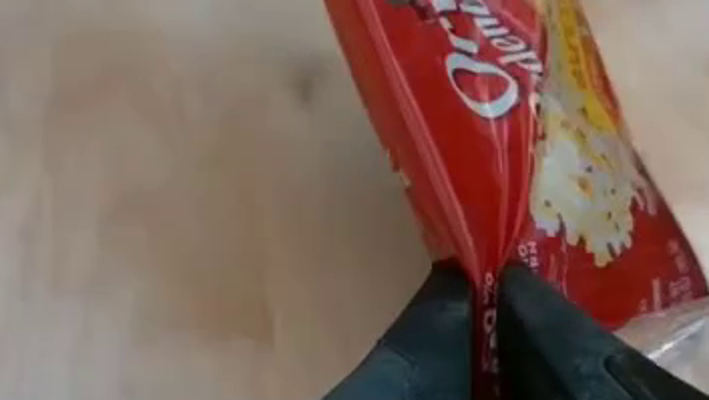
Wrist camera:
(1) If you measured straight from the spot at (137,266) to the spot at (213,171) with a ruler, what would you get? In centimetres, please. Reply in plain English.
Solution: The estimated distance from the spot at (213,171) to the spot at (137,266) is 3.3 cm.
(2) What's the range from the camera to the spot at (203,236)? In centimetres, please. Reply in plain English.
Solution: In camera coordinates, the spot at (203,236) has a depth of 15.1 cm.
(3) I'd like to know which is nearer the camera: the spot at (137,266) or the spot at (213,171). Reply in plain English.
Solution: Between the spot at (137,266) and the spot at (213,171), the one more in the foreground is the spot at (137,266).
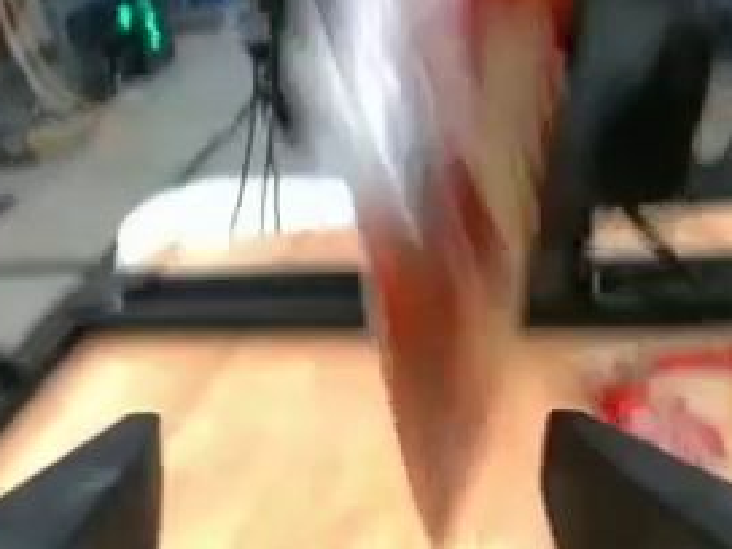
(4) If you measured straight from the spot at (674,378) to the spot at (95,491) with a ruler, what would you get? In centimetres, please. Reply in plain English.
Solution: The estimated distance from the spot at (95,491) to the spot at (674,378) is 48.1 cm.
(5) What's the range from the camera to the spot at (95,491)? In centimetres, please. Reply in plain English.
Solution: In camera coordinates, the spot at (95,491) has a depth of 7.8 cm.
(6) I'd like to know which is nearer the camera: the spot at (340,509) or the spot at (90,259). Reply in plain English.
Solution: Between the spot at (340,509) and the spot at (90,259), the one more in the foreground is the spot at (340,509).
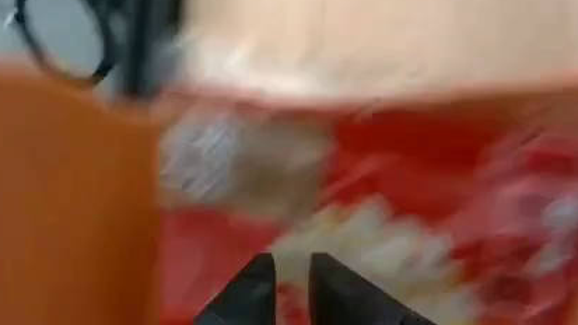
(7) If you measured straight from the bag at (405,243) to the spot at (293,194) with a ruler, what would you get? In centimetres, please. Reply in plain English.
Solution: The estimated distance from the spot at (293,194) to the bag at (405,243) is 4.1 cm.
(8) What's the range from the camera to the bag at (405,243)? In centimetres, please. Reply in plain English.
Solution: In camera coordinates, the bag at (405,243) has a depth of 15.1 cm.
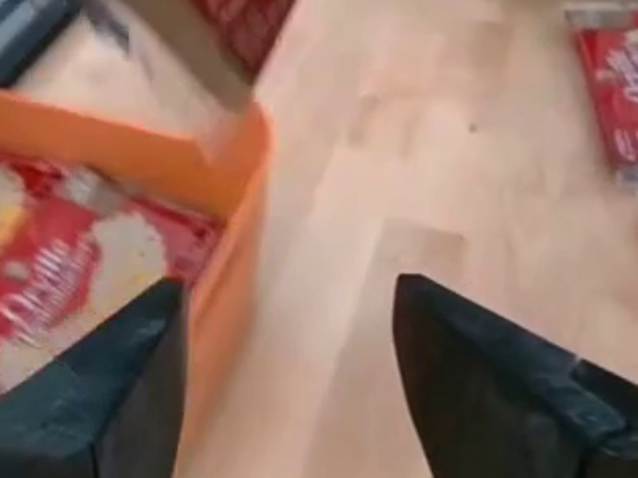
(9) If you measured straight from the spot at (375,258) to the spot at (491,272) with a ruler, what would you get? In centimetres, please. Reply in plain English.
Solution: The estimated distance from the spot at (491,272) to the spot at (375,258) is 6.4 cm.
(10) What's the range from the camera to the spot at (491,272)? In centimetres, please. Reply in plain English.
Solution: In camera coordinates, the spot at (491,272) has a depth of 38.6 cm.
